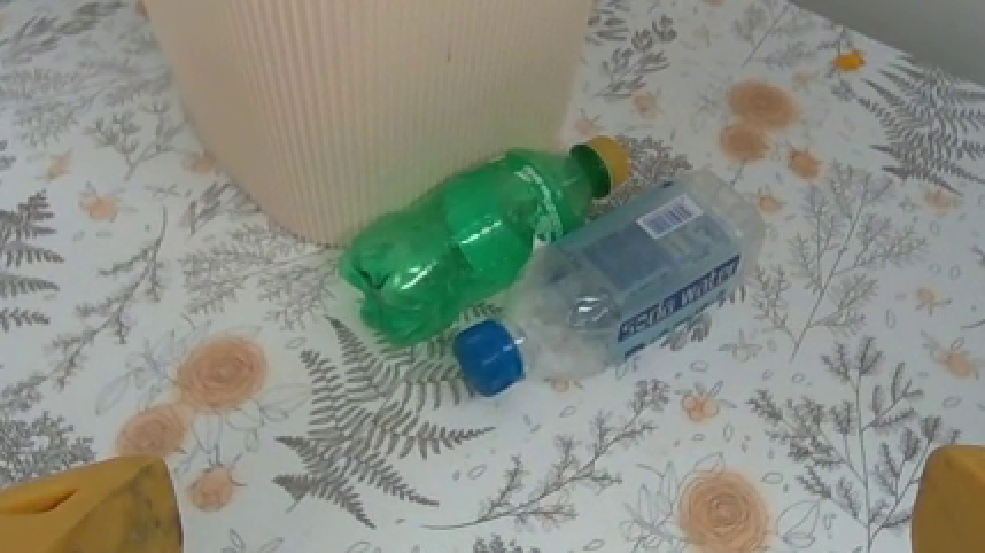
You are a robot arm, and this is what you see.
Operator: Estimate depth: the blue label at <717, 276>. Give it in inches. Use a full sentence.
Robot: The estimated depth of the blue label at <717, 276> from the camera is 17.3 inches.
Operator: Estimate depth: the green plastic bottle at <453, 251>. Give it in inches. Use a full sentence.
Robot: The estimated depth of the green plastic bottle at <453, 251> from the camera is 16.7 inches.
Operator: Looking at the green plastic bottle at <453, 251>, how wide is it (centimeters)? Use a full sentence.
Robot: The physical width of the green plastic bottle at <453, 251> comes out to 5.8 centimeters.
